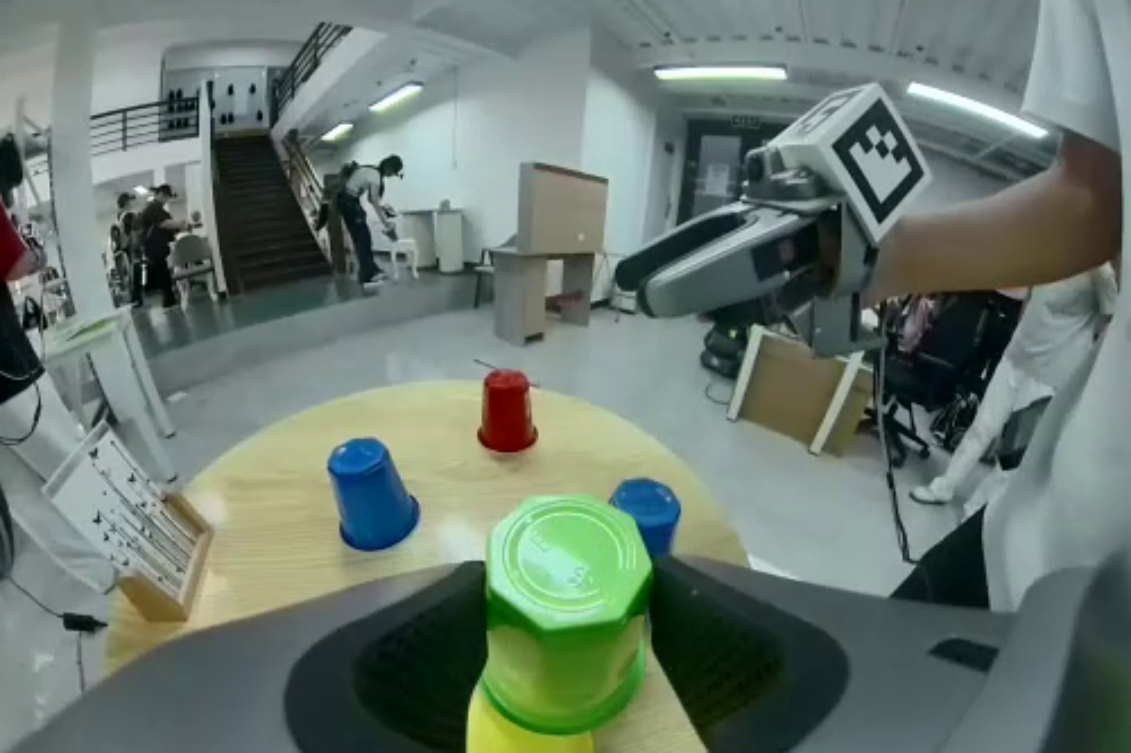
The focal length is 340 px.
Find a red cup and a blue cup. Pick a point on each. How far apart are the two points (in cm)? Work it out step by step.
Red cup: at (505, 430), depth ≈ 37.7 cm
Blue cup: at (376, 507), depth ≈ 24.8 cm
Gap across the image ≈ 10.1 cm
Depth gap = 37.7 − 24.8 = 12.9 cm
Total distance = √(gap across the image² + depth gap²) = √(10.1² + 12.9²) = 16.4 cm
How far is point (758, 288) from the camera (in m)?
0.164
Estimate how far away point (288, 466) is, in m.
0.328
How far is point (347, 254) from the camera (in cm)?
327.2
